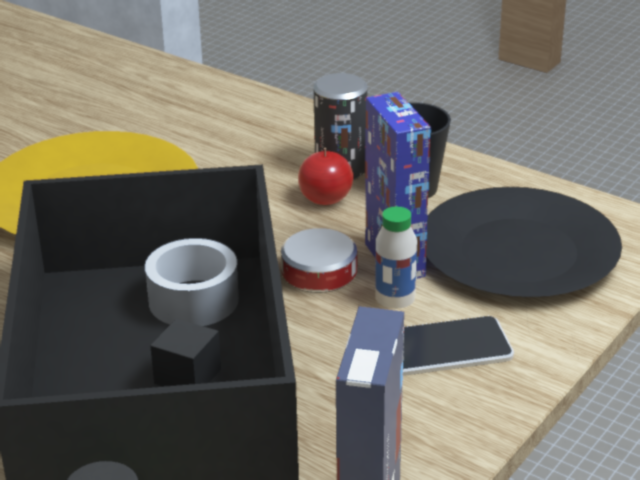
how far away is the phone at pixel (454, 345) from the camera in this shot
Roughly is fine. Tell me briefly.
Along the camera's viewing axis, the phone at pixel (454, 345) is 5 feet out.
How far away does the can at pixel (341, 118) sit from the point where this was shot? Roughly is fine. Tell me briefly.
The range from the camera to the can at pixel (341, 118) is 5 feet.
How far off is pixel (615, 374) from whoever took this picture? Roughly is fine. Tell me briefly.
From the lens, pixel (615, 374) is about 8 feet away.
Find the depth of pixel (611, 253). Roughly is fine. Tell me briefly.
The camera sees pixel (611, 253) at a depth of 5 feet.
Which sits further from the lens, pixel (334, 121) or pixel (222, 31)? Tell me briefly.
Of the two, pixel (222, 31) and pixel (334, 121), the farther is pixel (222, 31).
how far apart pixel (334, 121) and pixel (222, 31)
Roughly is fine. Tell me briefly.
The distance separating pixel (334, 121) and pixel (222, 31) is roughly 7 feet.
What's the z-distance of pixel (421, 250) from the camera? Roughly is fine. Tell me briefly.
Along the camera's viewing axis, pixel (421, 250) is 5 feet out.
